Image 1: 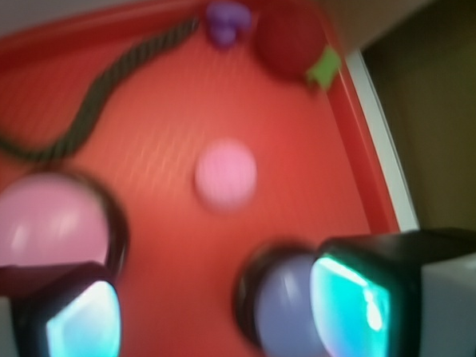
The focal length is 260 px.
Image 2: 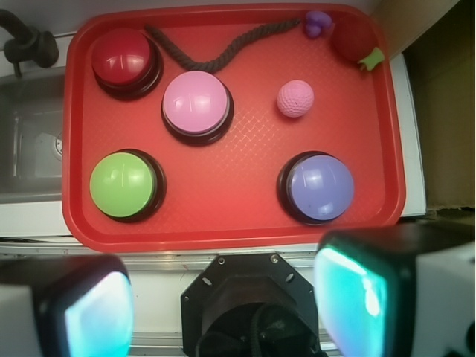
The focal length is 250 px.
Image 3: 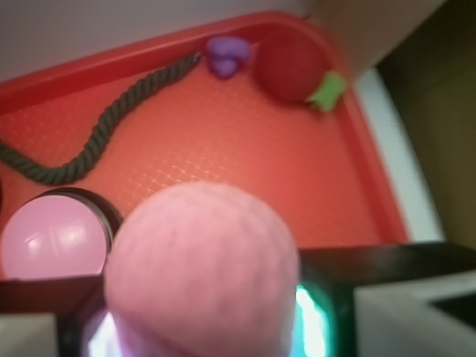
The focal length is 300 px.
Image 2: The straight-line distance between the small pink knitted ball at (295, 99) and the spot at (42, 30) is 37 cm.
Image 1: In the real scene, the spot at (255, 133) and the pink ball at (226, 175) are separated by 5 cm, point to point.
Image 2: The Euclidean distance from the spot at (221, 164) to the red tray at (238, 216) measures 7 cm.
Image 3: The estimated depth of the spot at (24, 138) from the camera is 24 cm.
